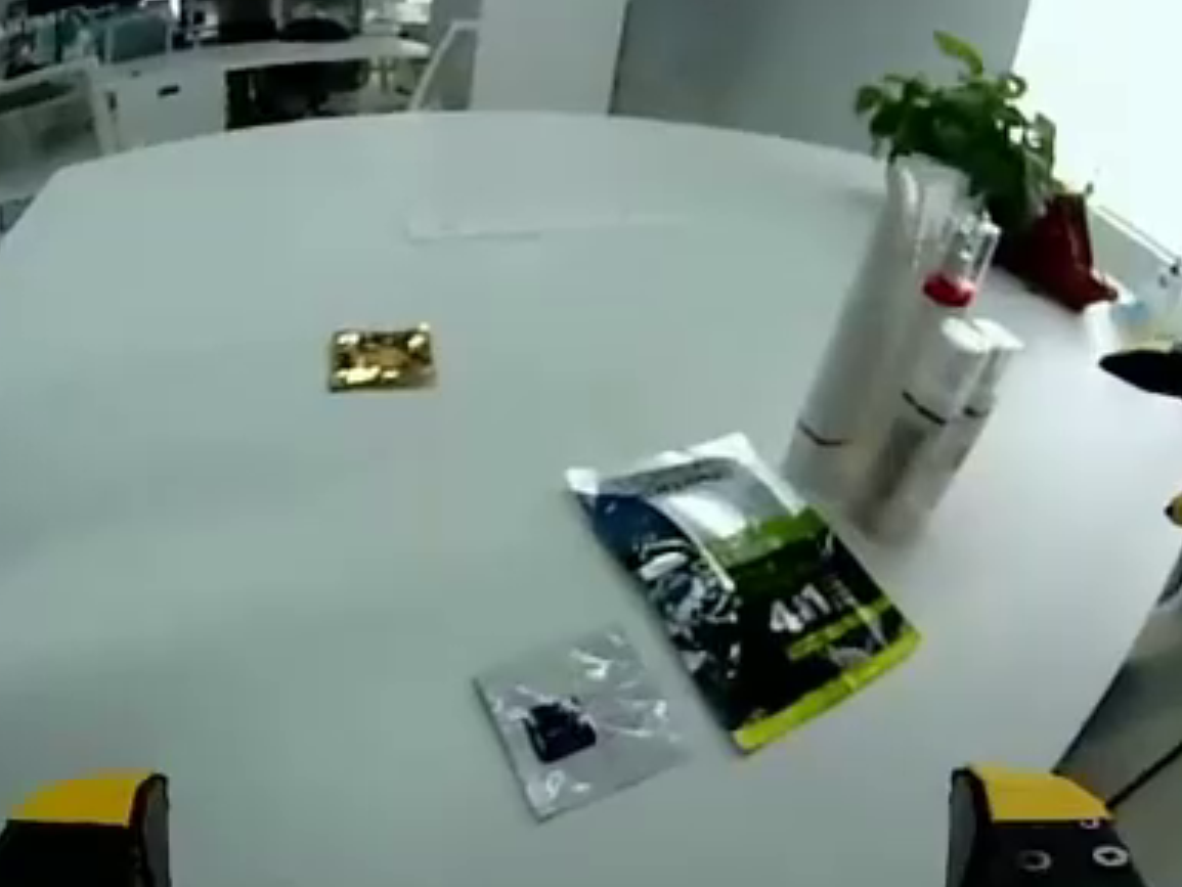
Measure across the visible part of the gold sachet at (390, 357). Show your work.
True size ≈ 6.6 cm
Endpoints: (331, 363), (435, 354)
Size in pixels = sqrt((435 - 331)^2 + (363 - 354)^2) = 104 px
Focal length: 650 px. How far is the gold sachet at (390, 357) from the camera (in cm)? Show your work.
Distance from the camera = focal length * true size / size in pixels = 650 * 6.6 / 104 = 41.2 cm
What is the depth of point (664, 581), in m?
0.285
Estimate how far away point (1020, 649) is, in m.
0.277
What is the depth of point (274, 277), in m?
0.463
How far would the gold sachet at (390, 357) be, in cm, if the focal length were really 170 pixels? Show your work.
Distance from the camera = focal length * true size / size in pixels = 170 * 6.6 / 104 = 10.8 cm
